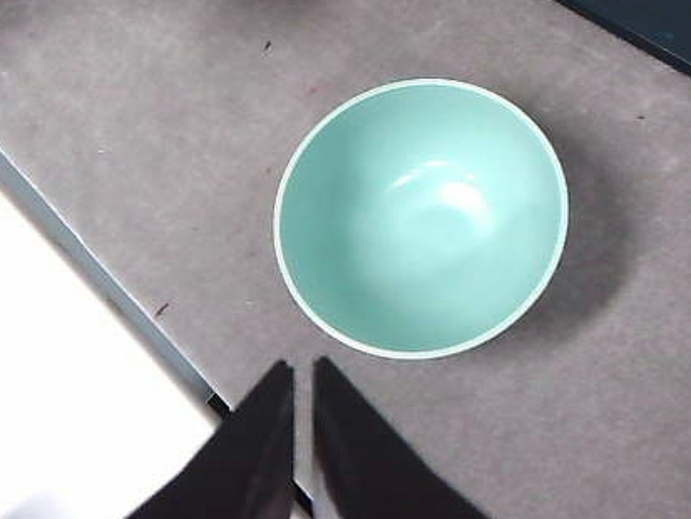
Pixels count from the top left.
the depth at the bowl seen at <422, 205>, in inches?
14.3 in.

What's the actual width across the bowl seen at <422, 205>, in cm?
12.3 cm.

